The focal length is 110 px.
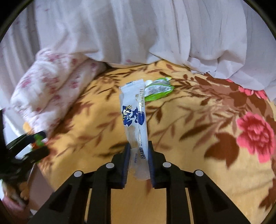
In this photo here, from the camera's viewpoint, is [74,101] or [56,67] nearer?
[56,67]

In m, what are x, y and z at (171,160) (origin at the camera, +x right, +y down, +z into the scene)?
(0.072, 0.089, 0.210)

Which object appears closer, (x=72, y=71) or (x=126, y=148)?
(x=126, y=148)

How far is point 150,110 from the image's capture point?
303mm

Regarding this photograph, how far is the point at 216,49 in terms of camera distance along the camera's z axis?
24.2 centimetres

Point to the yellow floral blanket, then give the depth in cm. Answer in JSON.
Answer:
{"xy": [190, 130], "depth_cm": 23.8}

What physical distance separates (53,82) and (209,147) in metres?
0.566

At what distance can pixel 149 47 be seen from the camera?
0.406 meters

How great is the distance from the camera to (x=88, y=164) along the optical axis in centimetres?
22.6

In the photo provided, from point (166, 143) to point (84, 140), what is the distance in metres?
0.242

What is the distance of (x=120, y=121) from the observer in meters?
0.303

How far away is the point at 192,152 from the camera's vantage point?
207 mm

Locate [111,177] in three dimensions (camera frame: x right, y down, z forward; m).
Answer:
(-0.021, 0.043, 0.068)

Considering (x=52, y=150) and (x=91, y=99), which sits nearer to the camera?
(x=52, y=150)

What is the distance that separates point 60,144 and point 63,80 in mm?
275

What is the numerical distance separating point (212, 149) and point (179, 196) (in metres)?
0.210

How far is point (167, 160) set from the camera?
0.697 feet

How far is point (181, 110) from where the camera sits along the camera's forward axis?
0.278m
